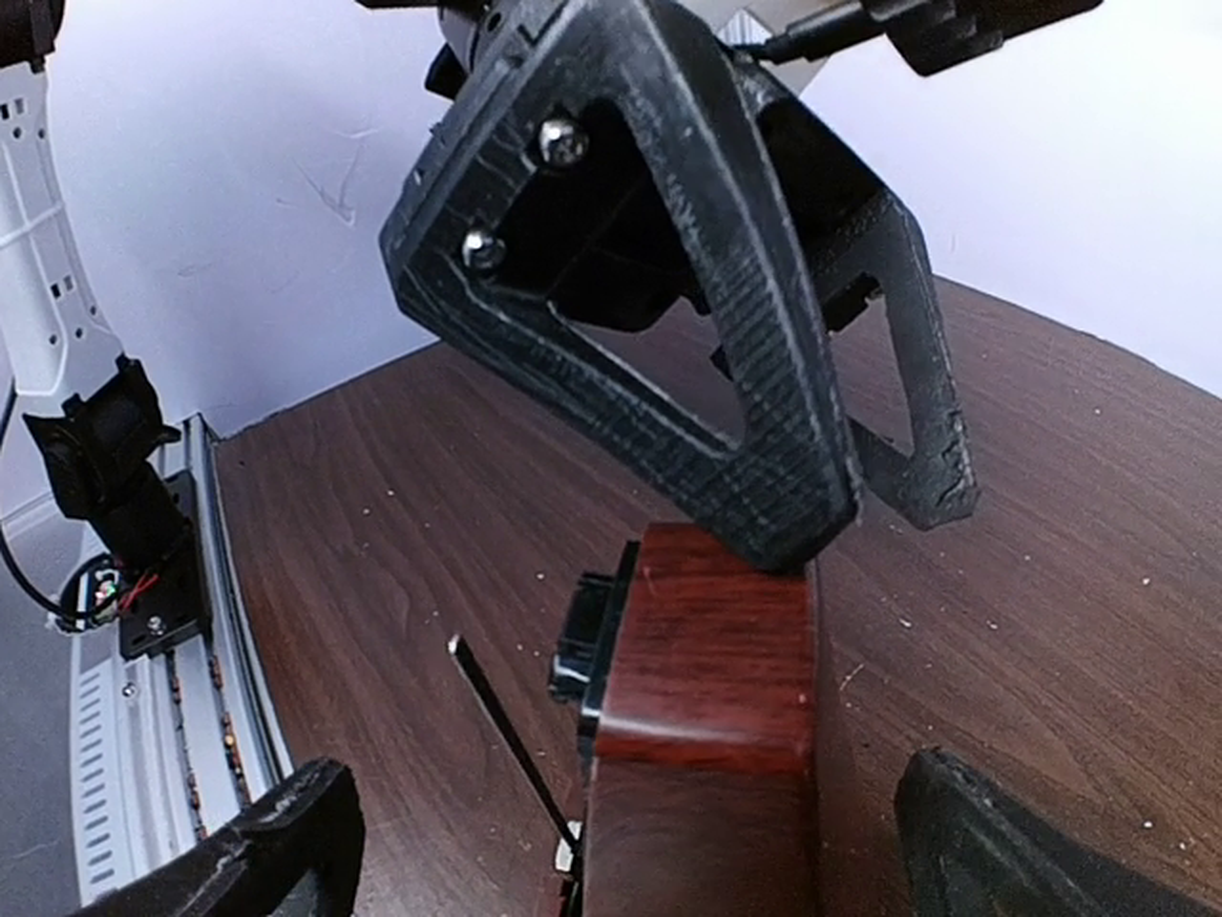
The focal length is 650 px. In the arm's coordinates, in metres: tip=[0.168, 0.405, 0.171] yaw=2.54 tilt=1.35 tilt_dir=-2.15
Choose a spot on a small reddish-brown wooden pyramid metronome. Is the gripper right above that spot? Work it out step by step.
Small reddish-brown wooden pyramid metronome: at (709, 669)
Where the gripper would land: (629, 802)
Gap right in the picture ≈ 0.013 m
Gap up in the picture ≈ 0.000 m
Picture right, in the arm's axes = (cos(yaw), sin(yaw)) = (cos(2.54), sin(2.54)) = (-0.824, 0.566)
Picture up, in the arm's axes = (-sin(yaw), cos(yaw)) = (-0.566, -0.824)
Move = gap right · picture right + gap up · picture up = 0.013 · (-0.824, 0.566) + 0.000 · (-0.566, -0.824) = (-0.011, 0.007) m
Goal = tip + move = (0.168, 0.405) + (-0.011, 0.007) = (0.157, 0.412) m
Distance to move = √((-0.011)² + 0.007²) = 0.013 m
Lined up (within 0.02 m)? 0.013 < 0.02, so yes
